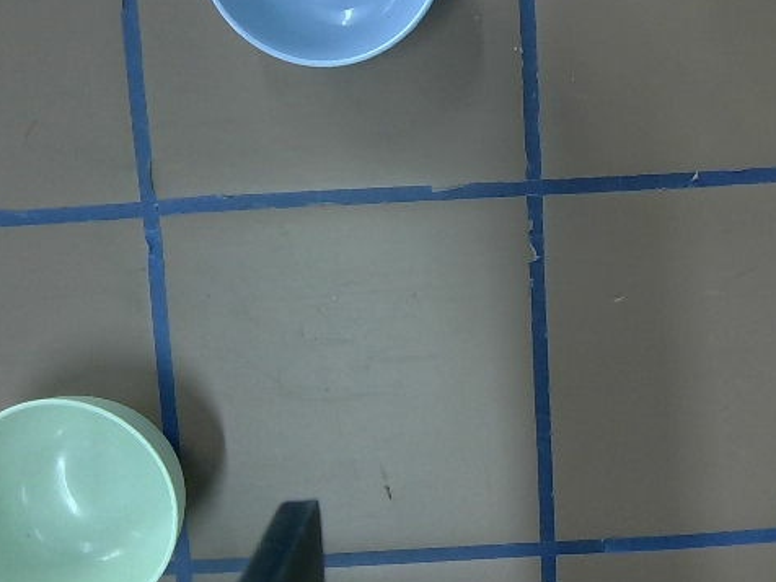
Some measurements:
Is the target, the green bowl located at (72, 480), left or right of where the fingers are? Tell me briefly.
Pretty sure it's left.

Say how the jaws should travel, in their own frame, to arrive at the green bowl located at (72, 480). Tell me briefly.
It's 281 mm left, 130 mm down and 308 mm forward.

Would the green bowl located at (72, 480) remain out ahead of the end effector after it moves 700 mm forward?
no

